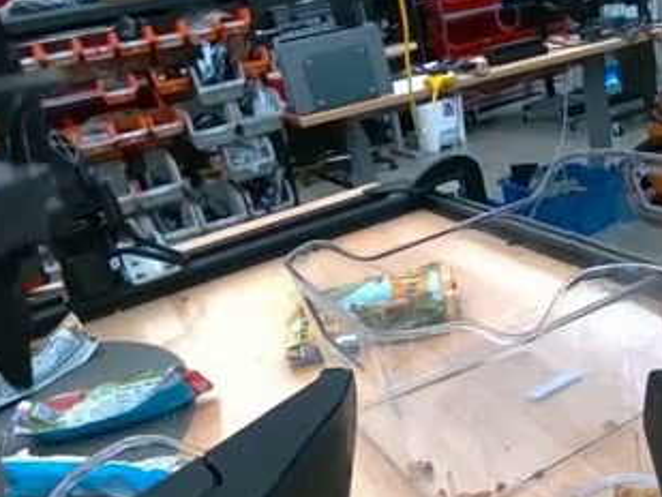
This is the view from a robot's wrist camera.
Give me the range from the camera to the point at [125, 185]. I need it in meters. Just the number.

2.244

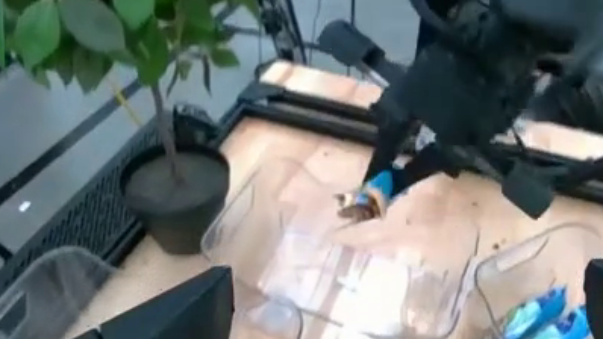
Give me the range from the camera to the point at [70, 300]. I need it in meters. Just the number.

0.546

